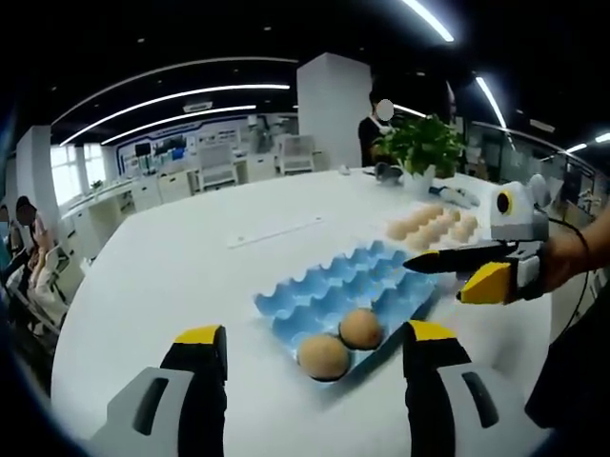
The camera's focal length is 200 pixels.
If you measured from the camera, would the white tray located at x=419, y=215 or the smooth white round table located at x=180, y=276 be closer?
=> the smooth white round table
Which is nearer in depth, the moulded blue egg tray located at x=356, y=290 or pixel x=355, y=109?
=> the moulded blue egg tray located at x=356, y=290
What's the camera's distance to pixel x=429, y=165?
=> 0.65 m
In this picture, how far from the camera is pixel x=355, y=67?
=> 2.68 m
